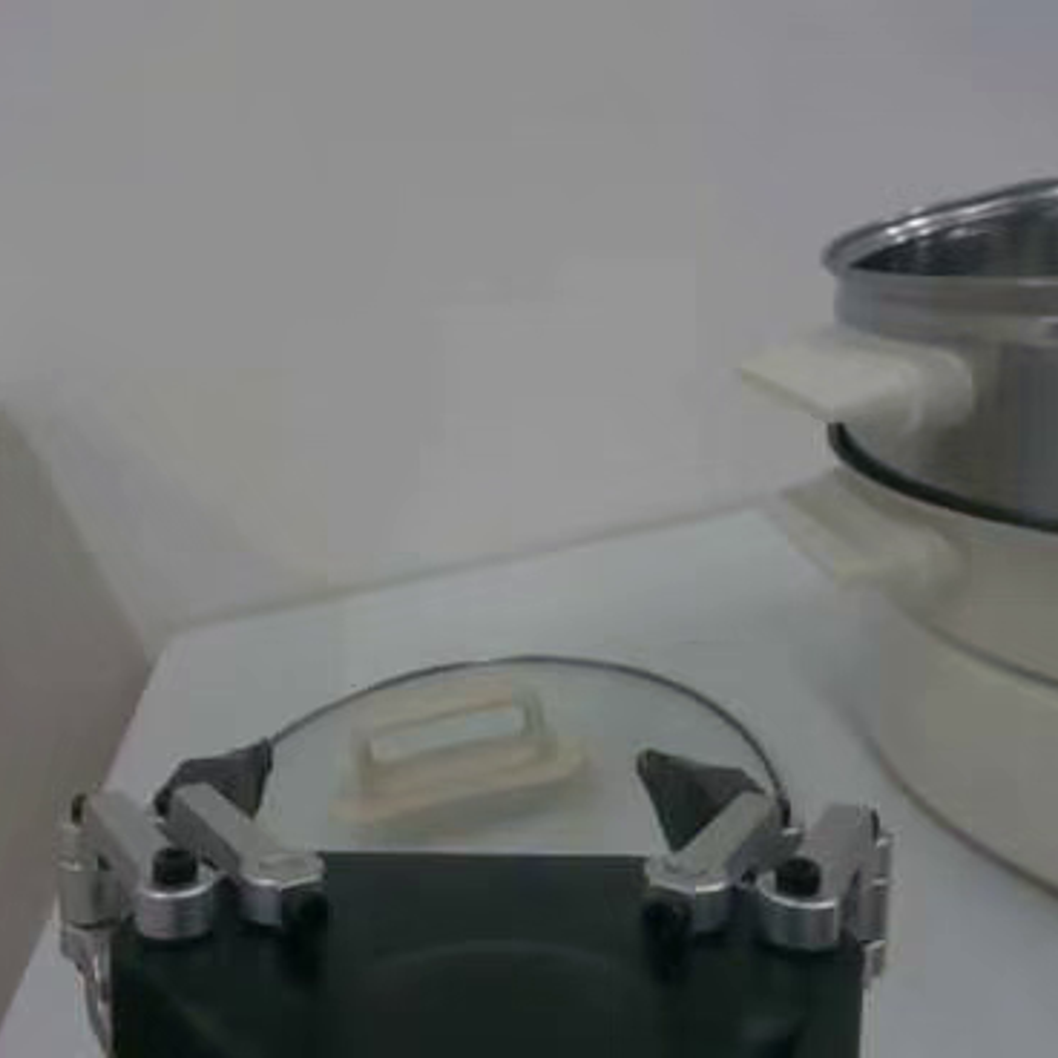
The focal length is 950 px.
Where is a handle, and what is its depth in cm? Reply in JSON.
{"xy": [875, 383], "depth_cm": 29.4}
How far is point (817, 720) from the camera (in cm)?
45.4
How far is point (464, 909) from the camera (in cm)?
15.0
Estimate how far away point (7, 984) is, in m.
0.834
